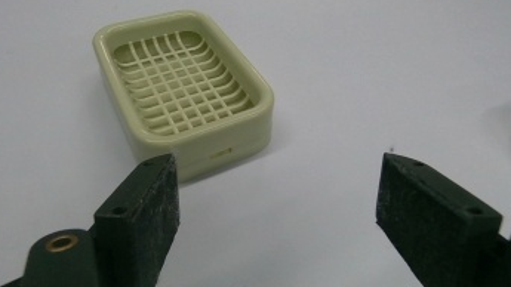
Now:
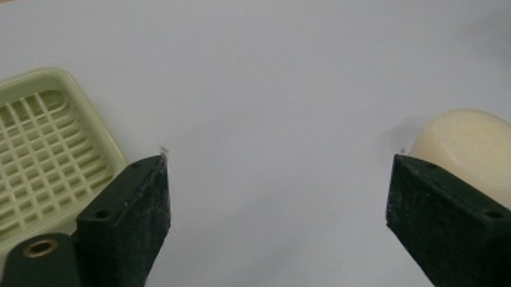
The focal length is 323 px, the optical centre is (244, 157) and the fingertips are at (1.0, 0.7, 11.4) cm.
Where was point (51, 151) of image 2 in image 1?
[192, 79]
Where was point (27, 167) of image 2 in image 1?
[174, 89]
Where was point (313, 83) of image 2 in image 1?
[418, 60]
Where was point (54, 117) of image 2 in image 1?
[191, 54]
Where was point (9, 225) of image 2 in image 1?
[166, 129]
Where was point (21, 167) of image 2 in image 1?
[169, 88]
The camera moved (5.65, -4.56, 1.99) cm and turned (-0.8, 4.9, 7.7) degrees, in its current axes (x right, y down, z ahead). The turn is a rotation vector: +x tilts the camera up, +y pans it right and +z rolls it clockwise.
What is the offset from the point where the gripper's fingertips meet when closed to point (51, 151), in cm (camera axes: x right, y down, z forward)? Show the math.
In image 1: (192, 79)
Lens distortion: small
Without the rotation = (192, 79) rotated by (0.8, -4.9, -7.7) degrees = (152, 82)
Disparity in x = 152 - 51 = 101 px
Pixels from centre = 152 - 244 = -92 px
Depth = (focal length * move right - pixels from centre * move ahead) / disparity = (323 * 5.65 - (-92) * 1.99) / 101 = (1824.95 - (-183.08)) / 101 = 2008.03 / 101 = 19.9 cm
Right of the camera ~ -12.1 cm
Down from the camera ~ -0.3 cm
From the fingertips = (right, down, depth) - fingertips = (-12.1, -0.3, 19.9) - (1.0, 0.7, 11.4) = (-13.1, -1.0, 8.5) cm
Between the fingers? no
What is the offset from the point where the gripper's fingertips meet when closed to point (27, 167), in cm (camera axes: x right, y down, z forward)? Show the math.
In image 1: (174, 89)
Lens distortion: small
Without the rotation = (174, 89) rotated by (0.8, -4.9, -7.7) degrees = (135, 95)
Disparity in x = 135 - 27 = 108 px
Pixels from centre = 135 - 244 = -109 px
Depth = (focal length * move right - pixels from centre * move ahead) / disparity = (323 * 5.65 - (-109) * 1.99) / 108 = (1824.95 - (-216.91)) / 108 = 2041.86 / 108 = 18.9 cm
Right of the camera ~ -12.9 cm
Down from the camera ~ 0.6 cm
From the fingertips = (right, down, depth) - fingertips = (-12.9, 0.6, 18.9) - (1.0, 0.7, 11.4) = (-13.9, -0.1, 7.5) cm
Between the fingers? no
